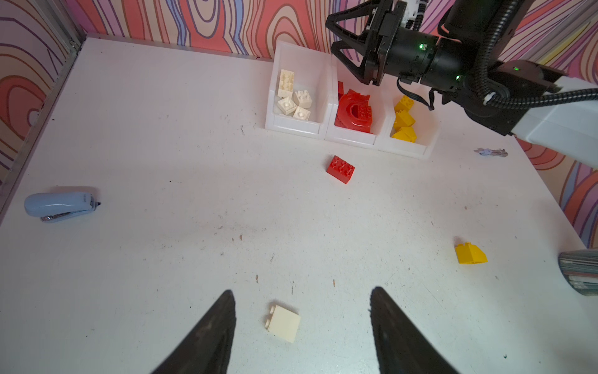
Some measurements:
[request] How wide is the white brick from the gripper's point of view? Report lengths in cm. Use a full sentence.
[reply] The breadth of the white brick is about 4.5 centimetres.
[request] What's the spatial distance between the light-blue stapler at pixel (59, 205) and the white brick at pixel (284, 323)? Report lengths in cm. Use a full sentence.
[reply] A string stretched from the light-blue stapler to the white brick would measure 32.4 centimetres.
